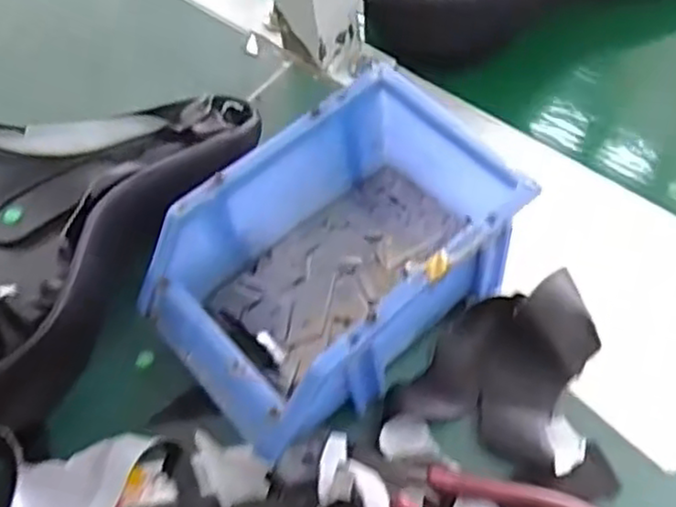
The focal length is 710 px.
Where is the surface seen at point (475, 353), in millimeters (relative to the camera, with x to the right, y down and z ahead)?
(72, 53, 369)

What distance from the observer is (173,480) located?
34.1 centimetres

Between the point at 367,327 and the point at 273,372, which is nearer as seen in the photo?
the point at 367,327

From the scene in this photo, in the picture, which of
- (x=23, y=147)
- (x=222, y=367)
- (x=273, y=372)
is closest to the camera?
(x=222, y=367)

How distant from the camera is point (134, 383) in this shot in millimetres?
397

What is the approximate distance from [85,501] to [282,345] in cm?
11.8

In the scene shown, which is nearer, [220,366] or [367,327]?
[367,327]

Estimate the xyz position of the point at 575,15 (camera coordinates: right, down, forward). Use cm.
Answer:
(19.0, -19.1, 55.5)

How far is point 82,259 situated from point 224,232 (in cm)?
7.0

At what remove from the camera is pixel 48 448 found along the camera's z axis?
0.366 meters

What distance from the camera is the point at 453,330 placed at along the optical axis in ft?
1.218

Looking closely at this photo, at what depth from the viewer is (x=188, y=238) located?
35.8cm

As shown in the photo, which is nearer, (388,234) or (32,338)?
(32,338)

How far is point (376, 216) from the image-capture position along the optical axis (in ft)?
1.366

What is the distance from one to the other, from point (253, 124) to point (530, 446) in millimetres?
242

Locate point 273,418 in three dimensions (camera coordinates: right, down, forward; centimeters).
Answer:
(-2.9, 7.4, 31.8)

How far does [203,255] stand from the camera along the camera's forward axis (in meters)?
0.375

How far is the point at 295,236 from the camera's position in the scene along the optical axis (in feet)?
1.355

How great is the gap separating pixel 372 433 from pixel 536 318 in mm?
101

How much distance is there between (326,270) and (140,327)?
0.106 metres

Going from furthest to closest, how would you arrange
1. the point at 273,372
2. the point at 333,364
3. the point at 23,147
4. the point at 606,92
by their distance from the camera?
the point at 606,92, the point at 23,147, the point at 273,372, the point at 333,364

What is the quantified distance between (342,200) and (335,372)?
0.483ft

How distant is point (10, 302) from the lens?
335mm
